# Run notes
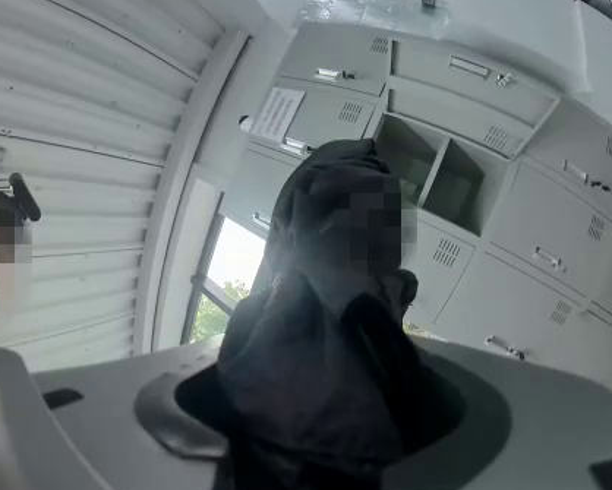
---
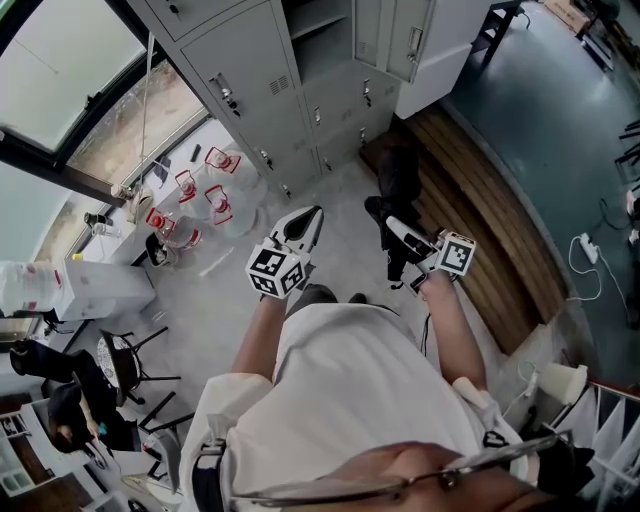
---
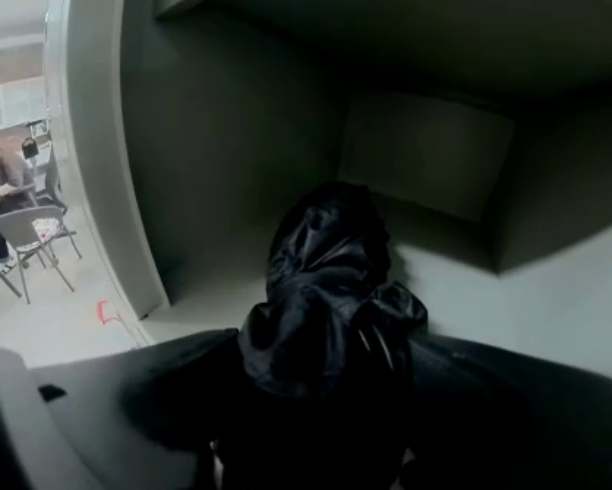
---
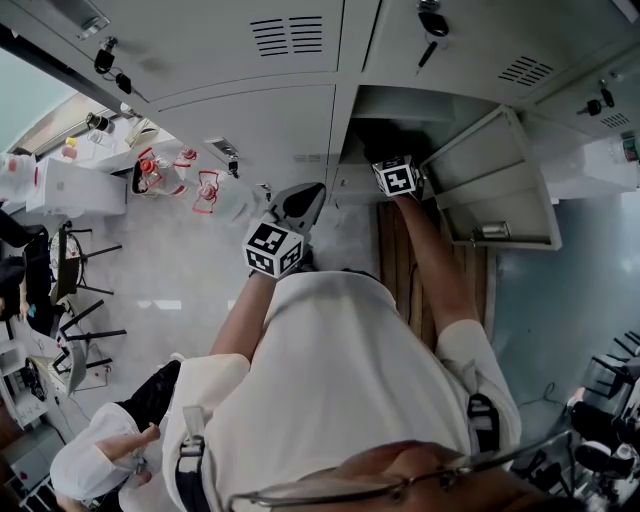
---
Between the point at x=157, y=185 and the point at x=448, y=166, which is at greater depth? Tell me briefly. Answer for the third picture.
The point at x=448, y=166 is deeper.
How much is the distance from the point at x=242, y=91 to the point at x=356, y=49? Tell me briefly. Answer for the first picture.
About 3.5ft.
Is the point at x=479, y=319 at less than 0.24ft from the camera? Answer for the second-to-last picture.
Nope
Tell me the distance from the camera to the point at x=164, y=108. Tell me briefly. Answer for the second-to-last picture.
The depth is 0.4ft.
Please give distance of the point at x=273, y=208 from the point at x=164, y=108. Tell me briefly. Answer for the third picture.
approx 0.6ft
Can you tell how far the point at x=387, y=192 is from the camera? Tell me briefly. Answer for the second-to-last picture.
It's about 1.3ft away.
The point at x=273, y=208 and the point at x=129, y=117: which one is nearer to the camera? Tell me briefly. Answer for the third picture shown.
That would be the point at x=129, y=117.
